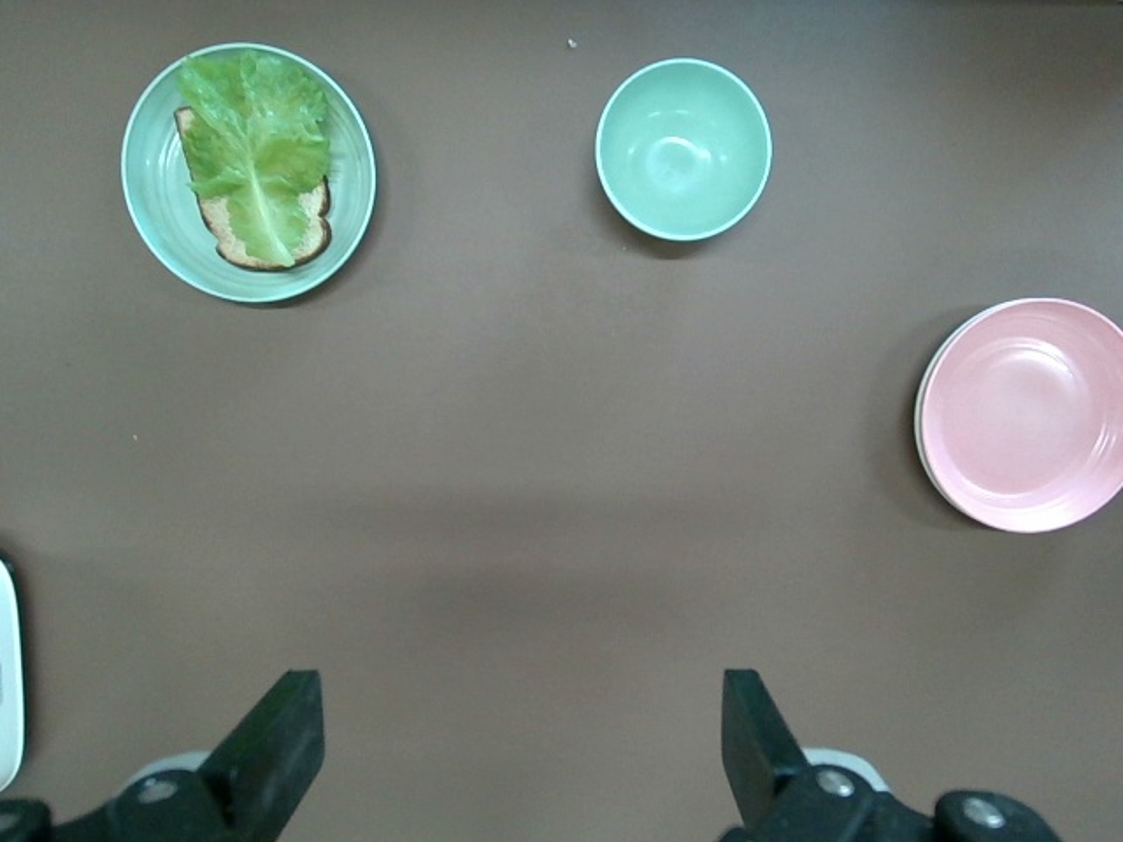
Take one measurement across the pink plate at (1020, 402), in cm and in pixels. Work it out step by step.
Real size ≈ 19.5 cm
Edge pixels: (1019, 300), (1019, 530)
Size in the image = 530 - 300 = 230 px
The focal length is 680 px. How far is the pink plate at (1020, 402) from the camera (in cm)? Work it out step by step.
Depth = focal length * real size / size in the image = 680 * 19.5 / 230 = 57.7 cm
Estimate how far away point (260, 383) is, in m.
0.578
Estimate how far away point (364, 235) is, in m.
0.568
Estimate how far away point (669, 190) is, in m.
0.557
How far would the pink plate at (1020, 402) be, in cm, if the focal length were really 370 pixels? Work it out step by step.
Depth = focal length * real size / size in the image = 370 * 19.5 / 230 = 31.4 cm
